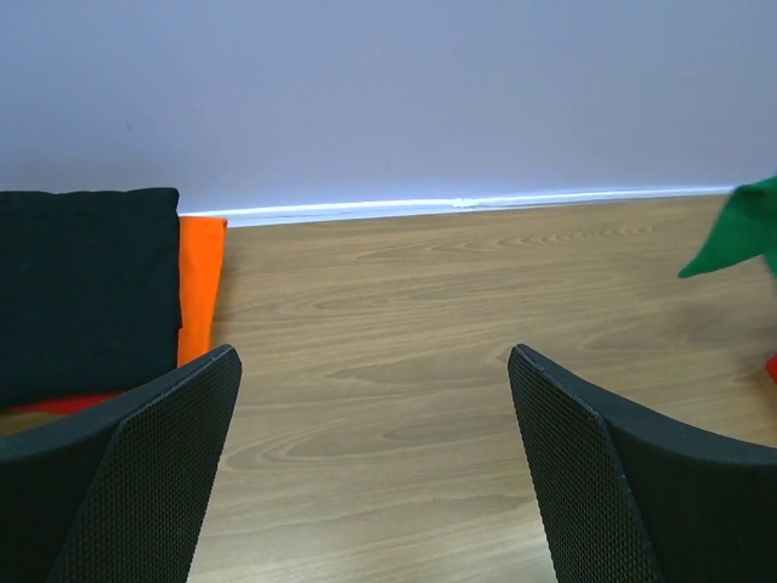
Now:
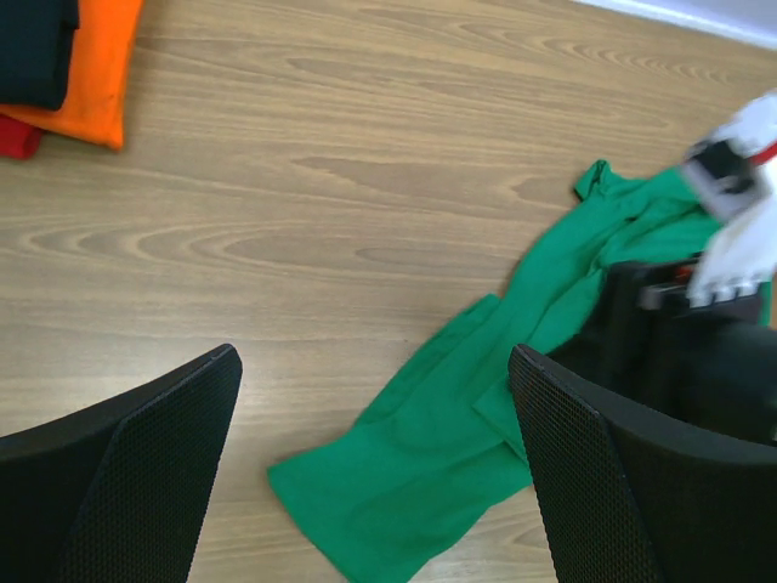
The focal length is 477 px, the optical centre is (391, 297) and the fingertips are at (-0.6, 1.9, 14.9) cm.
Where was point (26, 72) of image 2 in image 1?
[156, 364]
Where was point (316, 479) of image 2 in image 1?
out of view
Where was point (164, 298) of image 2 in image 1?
[248, 500]
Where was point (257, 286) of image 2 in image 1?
[315, 477]
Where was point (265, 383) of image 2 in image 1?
[329, 555]
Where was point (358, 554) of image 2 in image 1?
out of view
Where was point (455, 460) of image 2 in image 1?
out of view
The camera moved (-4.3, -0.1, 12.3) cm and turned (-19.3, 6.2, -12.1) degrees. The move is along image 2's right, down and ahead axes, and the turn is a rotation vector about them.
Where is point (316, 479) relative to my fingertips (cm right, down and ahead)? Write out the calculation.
Same point in image 1: out of view, so can't triangulate
Depth ≈ 29.7 cm
Right of the camera = (x − centre x) × depth / focal length = (316 − 391) × 29.7 / 477 = -4.7 cm
Down from the camera = (y − centre y) × depth / focal length = (479 − 297) × 29.7 / 477 = 11.3 cm
Offset = (right, down, depth) − fingertips = (-4.7, 11.3, 29.7) − (-0.6, 1.9, 14.9) = (-4.1, 9.4, 14.8) cm
Between the fingers? no
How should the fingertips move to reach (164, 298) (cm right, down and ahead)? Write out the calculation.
Same point in image 1: (248, 500)
Lens distortion: small, but the parallax is too slight for a reliable depth
Depth ≈ 31.8 cm
Right of the camera ≈ -15.3 cm
Down from the camera ≈ 0.1 cm
Offset = (right, down, depth) − fingertips = (-15.3, 0.1, 31.8) − (-0.6, 1.9, 14.9) = (-14.7, -1.8, 16.9) cm
Between the fingers? no
